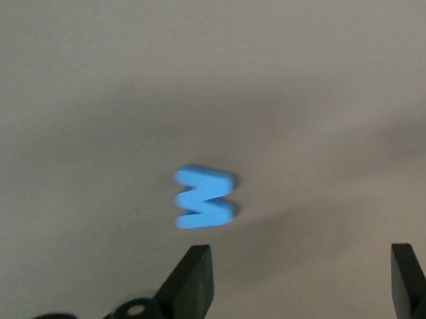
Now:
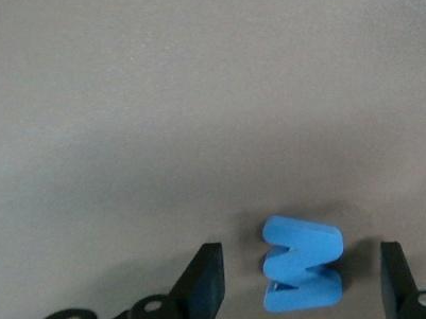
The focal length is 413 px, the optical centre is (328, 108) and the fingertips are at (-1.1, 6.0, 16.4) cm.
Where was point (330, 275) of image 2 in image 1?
[223, 204]
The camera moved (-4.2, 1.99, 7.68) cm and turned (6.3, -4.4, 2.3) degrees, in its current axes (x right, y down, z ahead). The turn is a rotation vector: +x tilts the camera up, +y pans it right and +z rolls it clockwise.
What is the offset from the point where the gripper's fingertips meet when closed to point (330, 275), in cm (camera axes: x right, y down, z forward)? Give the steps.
Same point in image 1: (223, 204)
Lens distortion: small
Corrected for the turn = (223, 204) rotated by (-6.3, 4.4, -2.3) degrees = (258, 255)
Shift in x = 258 − 330 = -72 px
Pixels from centre = 258 − 328 = -70 px
Depth = (focal length × move right − pixels from centre × move ahead) / shift = (413 × (-4.2) − (-70) × 7.68) / (-72) = (-1734.6 − (-537.6)) / (-72) = -1197 / (-72) = 16.6 cm
Right of the camera = (x − centre x) × depth / focal length = (330 − 328) × 16.6 / 413 = 0.1 cm
Down from the camera = (y − centre y) × depth / focal length = (275 − 108) × 16.6 / 413 = 6.7 cm
From the fingertips = (right, down, depth) − fingertips = (0.1, 6.7, 16.6) − (-1.1, 6.0, 16.4) = (1.2, 0.7, 0.2) cm
Would closing now pinch that exact spot? yes
